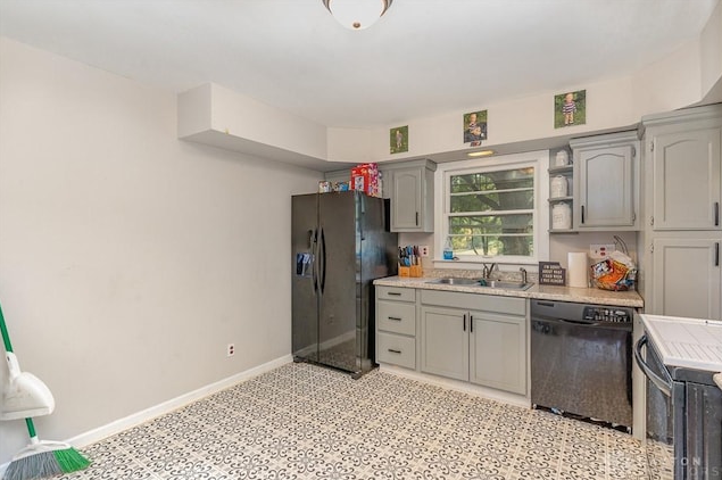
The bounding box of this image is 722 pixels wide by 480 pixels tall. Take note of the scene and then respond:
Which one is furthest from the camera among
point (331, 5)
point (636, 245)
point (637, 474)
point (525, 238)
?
point (525, 238)

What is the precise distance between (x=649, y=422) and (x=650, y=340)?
1.51 feet

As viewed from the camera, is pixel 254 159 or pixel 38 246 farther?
pixel 254 159

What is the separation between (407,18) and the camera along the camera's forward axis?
1813 mm

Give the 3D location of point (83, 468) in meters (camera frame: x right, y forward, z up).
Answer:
(-1.58, 2.00, -1.30)

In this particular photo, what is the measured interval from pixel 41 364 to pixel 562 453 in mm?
3150

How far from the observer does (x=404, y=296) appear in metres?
3.29

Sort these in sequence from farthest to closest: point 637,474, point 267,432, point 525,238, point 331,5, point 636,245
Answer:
point 525,238 > point 636,245 > point 267,432 > point 637,474 > point 331,5

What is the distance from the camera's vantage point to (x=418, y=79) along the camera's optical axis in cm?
251

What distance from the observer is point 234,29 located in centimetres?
191

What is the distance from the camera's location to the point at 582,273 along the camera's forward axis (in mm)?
2862

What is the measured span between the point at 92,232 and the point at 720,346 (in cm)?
334

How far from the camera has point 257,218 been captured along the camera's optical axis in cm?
340

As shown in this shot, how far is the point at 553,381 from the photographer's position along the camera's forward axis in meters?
2.55

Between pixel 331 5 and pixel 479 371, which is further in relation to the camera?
pixel 479 371

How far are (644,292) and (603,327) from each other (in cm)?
35

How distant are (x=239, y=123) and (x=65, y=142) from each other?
42.8 inches

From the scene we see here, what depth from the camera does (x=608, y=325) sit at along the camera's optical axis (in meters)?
2.33

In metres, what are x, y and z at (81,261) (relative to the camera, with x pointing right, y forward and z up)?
(-1.78, 2.23, -0.13)

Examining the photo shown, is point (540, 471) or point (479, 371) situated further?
point (479, 371)

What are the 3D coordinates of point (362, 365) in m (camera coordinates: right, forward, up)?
(0.01, 3.37, -1.21)

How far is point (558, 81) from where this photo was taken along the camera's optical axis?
2.54 metres

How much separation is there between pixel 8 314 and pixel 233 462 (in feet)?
4.94
